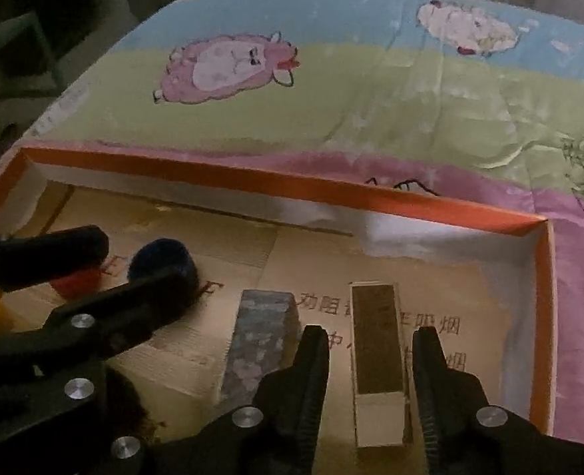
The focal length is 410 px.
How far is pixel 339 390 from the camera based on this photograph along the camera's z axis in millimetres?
138

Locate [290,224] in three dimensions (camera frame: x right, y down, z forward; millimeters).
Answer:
(-1, -6, 185)

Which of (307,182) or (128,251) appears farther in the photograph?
(128,251)

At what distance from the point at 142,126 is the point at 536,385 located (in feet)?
0.881

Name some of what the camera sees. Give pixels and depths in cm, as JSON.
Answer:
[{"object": "narrow gold box", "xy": [377, 375], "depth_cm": 12.2}, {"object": "blue cap", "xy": [160, 256], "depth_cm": 17.2}, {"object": "grey patterned box", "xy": [256, 342], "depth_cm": 13.3}]

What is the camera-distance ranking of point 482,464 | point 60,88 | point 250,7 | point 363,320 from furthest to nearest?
point 60,88, point 250,7, point 363,320, point 482,464

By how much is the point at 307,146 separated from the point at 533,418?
6.69 inches

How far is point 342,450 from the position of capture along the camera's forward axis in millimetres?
125

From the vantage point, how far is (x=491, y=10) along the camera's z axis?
0.999ft

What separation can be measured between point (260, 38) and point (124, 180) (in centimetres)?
18.0

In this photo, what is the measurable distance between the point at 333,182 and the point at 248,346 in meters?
0.069

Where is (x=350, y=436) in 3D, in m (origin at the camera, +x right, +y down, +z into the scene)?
(0.017, 0.068, 0.127)

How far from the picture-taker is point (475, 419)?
0.071 m

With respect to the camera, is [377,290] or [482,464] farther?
[377,290]

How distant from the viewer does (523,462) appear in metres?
0.057

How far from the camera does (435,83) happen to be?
0.787ft

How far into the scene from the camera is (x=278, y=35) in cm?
31.1

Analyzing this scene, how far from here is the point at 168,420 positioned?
0.141 m
